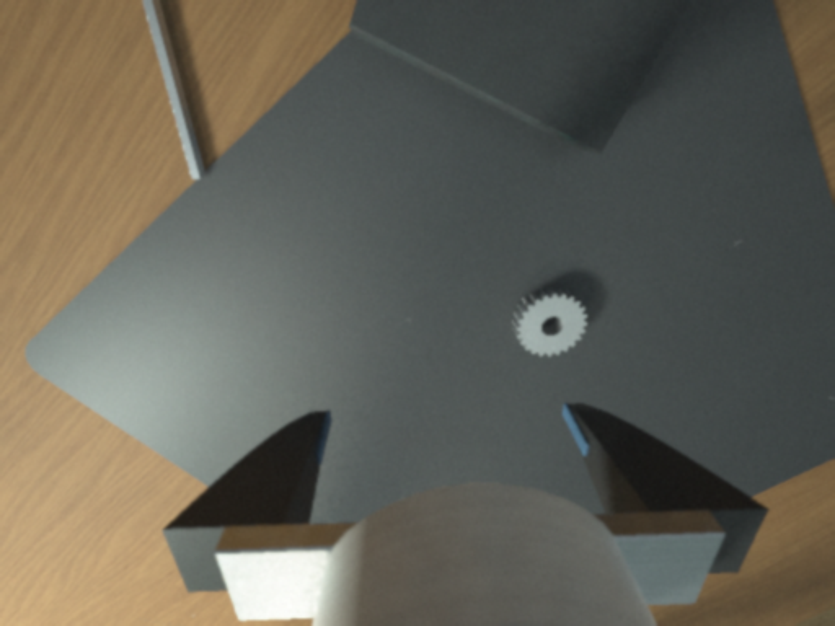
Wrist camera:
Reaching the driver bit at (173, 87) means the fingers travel 9 centimetres to the left, 9 centimetres up and 6 centimetres forward.
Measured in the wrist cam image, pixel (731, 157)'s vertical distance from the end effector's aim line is 7 centimetres up.
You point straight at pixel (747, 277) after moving 15 centimetres to the right and 1 centimetre up.
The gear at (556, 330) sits 9 centimetres from the gripper's fingertips.
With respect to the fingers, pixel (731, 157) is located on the right.
